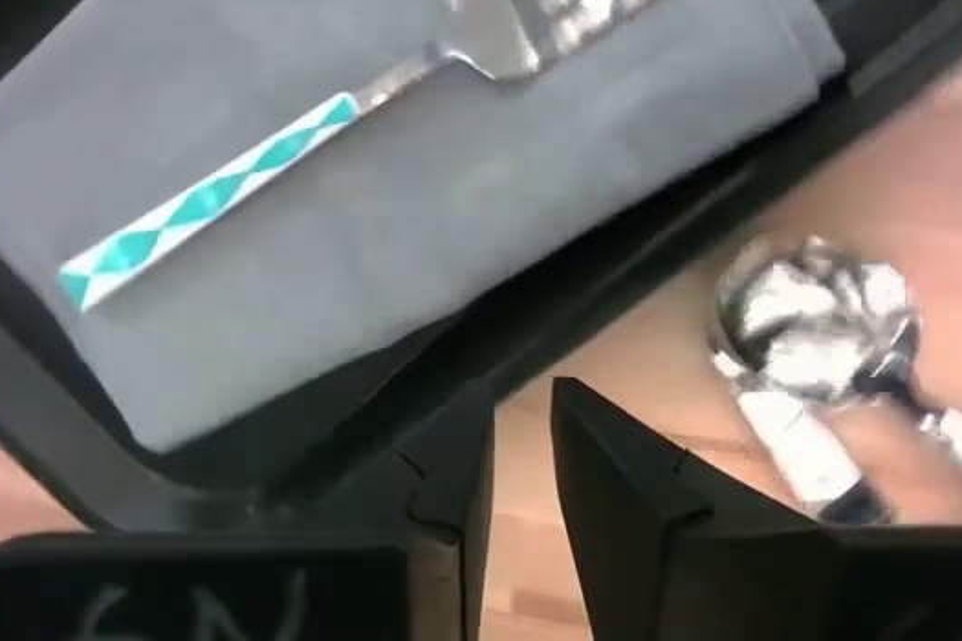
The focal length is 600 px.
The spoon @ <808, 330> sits 9cm from the gripper's fingertips.
